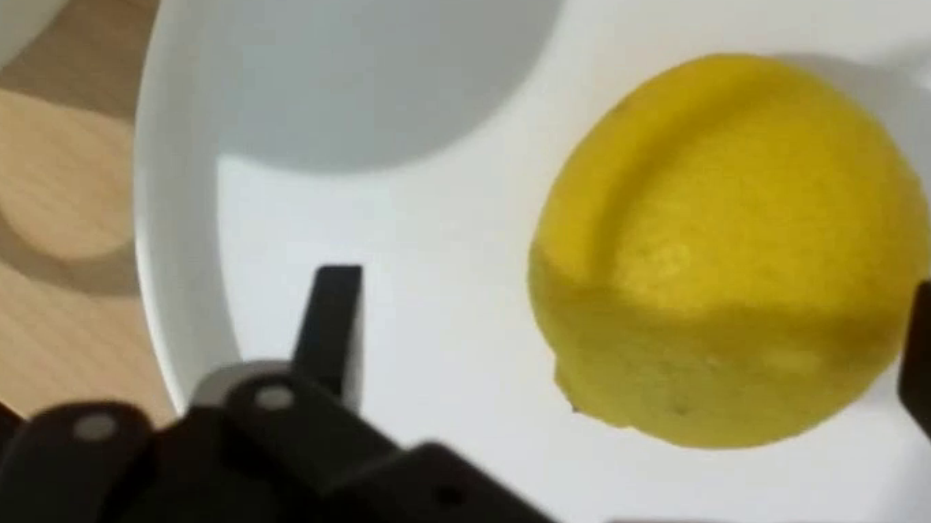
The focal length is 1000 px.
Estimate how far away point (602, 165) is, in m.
0.177
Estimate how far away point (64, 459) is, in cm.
10.1
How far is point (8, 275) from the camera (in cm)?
21.6
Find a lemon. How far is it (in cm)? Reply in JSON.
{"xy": [731, 257], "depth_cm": 16.3}
